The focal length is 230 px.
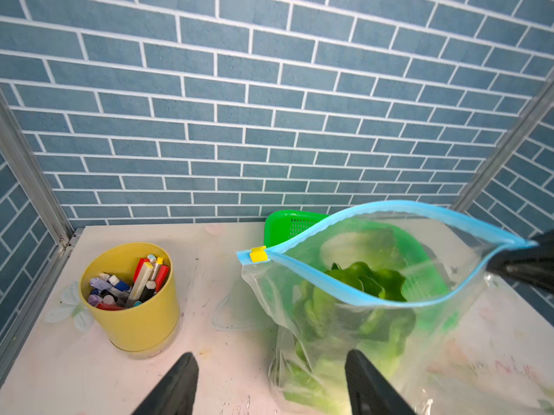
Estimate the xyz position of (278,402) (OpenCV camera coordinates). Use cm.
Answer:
(0.3, 29.1, 35.4)

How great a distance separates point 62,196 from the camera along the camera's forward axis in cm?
52.7

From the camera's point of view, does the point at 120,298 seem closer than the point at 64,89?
Yes

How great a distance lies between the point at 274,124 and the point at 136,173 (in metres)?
0.335

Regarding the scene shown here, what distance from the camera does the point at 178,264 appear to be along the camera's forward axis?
524 mm

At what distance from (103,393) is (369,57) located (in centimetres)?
73.2

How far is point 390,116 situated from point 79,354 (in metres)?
0.780

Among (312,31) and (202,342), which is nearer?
(202,342)

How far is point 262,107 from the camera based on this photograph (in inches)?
20.22

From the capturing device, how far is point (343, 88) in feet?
1.734

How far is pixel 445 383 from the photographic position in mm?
424

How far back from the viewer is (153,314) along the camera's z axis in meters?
0.309

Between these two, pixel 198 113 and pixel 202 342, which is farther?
pixel 198 113

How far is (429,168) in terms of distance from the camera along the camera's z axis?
28.77 inches

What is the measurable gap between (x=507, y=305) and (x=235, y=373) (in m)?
0.705

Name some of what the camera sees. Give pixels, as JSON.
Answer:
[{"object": "blue track", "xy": [395, 208]}, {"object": "small yellow slider", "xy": [258, 253]}]

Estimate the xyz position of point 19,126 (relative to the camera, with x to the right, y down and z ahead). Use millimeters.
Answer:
(-487, -144, 438)

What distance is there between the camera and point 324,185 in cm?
67.6
